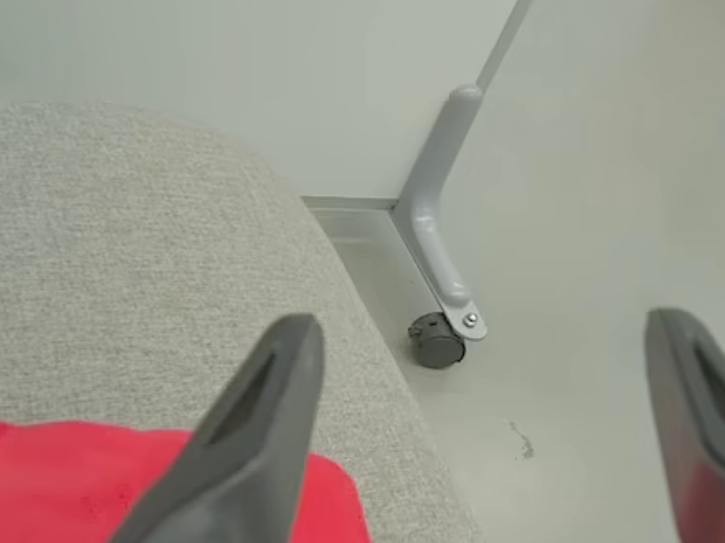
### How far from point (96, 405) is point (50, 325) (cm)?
It's about 3.7 cm.

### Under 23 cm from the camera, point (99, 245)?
No.

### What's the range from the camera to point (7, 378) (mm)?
271 mm, roughly.

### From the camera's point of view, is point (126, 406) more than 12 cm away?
Yes.

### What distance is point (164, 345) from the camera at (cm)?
Around 30.4 cm.

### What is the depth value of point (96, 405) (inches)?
Looks like 10.8 in.

